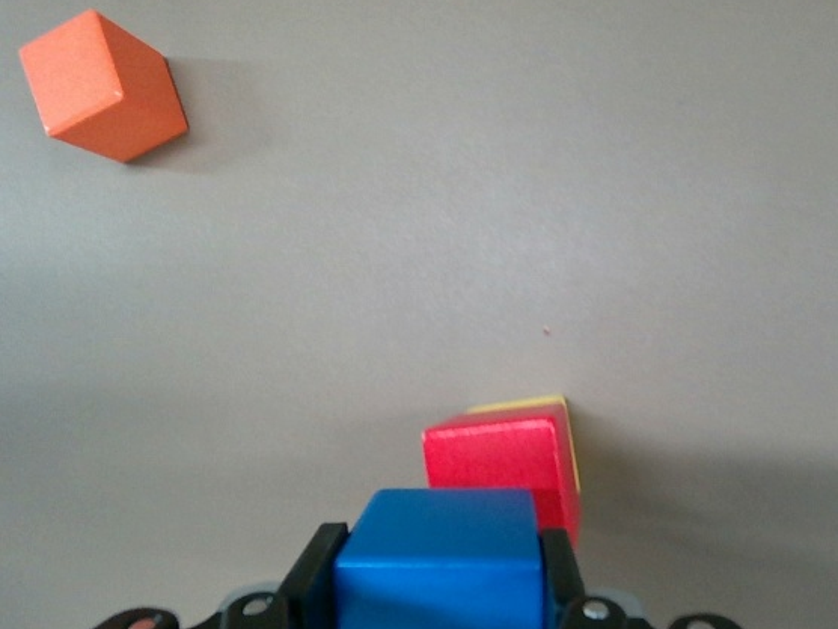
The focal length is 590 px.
Question: Could you estimate how far the orange-red cube at (101, 86) is from the camera?
(A) 19.1 inches (B) 11.5 inches (C) 31.9 inches
Answer: (B) 11.5 inches

Question: More than 1.5 inches wide: is that true of the orange-red cube at (101, 86)?
(A) No (B) Yes
Answer: (B) Yes

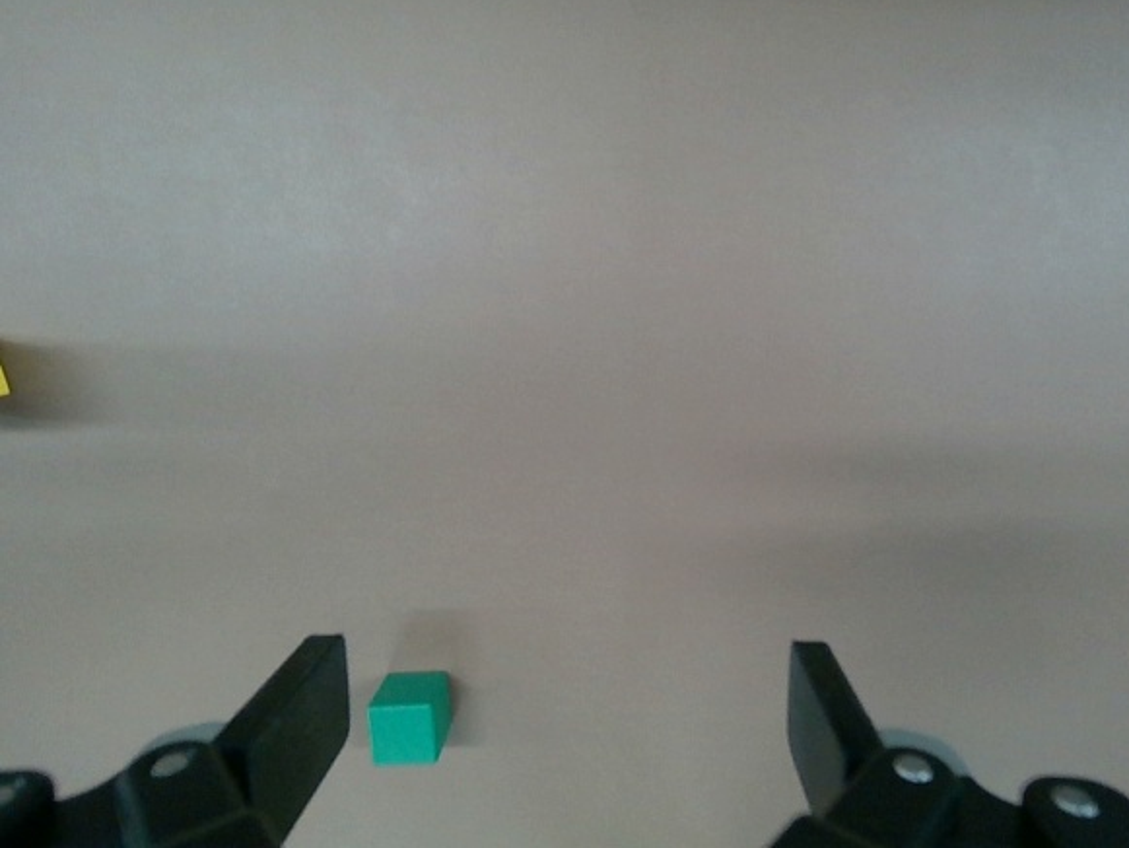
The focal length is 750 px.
Question: Could you estimate how far the blue block is from the camera?
(A) 47.3 inches (B) 21.9 inches
Answer: (B) 21.9 inches

Question: More than 1 inch wide: is that true of the blue block?
(A) No (B) Yes
Answer: (B) Yes

